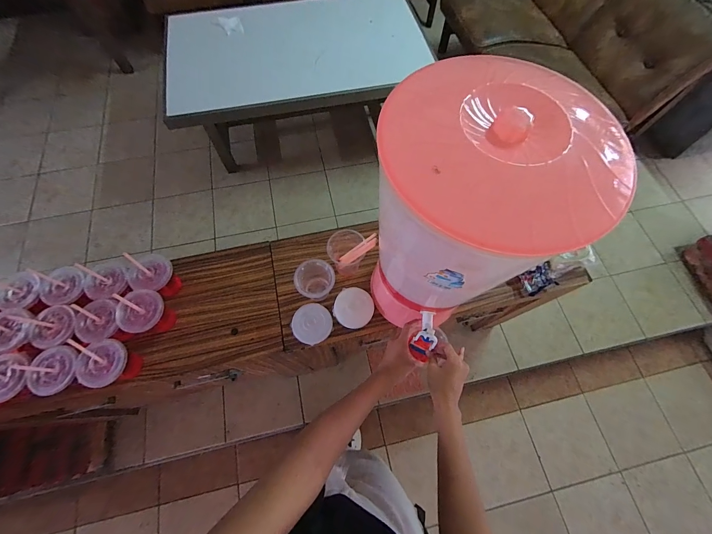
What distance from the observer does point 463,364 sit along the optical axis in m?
0.527

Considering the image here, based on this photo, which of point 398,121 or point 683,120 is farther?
point 683,120

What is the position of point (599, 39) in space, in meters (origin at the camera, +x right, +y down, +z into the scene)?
(1.097, -1.022, 1.378)

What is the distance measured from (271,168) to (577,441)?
1.843 meters

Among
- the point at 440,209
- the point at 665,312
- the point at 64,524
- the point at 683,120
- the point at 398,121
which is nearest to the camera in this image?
the point at 440,209

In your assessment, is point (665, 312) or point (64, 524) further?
point (665, 312)

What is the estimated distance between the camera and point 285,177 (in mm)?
1599

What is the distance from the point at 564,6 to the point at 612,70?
1.570 ft

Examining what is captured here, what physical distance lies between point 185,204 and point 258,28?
2.919 ft

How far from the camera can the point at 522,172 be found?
0.286 m

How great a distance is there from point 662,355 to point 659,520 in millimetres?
624

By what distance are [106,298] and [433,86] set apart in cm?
73.3

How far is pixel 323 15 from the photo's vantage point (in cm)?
142.9

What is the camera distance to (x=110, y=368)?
1.968 feet

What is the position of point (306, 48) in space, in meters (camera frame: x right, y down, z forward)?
(-0.241, -1.074, 1.503)

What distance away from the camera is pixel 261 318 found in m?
0.735

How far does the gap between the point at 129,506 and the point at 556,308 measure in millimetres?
1836

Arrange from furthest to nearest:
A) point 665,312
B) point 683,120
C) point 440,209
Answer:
point 683,120 > point 665,312 > point 440,209

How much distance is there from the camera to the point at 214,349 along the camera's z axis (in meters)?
0.706

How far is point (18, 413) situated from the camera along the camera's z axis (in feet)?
2.224

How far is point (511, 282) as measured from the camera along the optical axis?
77.6 centimetres

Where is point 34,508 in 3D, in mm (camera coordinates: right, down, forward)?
(-1111, 836, 1060)
